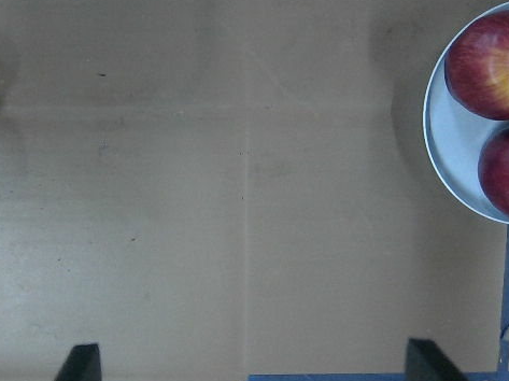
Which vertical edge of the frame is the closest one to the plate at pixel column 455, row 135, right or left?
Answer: Right
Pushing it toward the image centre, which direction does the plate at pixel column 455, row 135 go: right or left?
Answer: Left
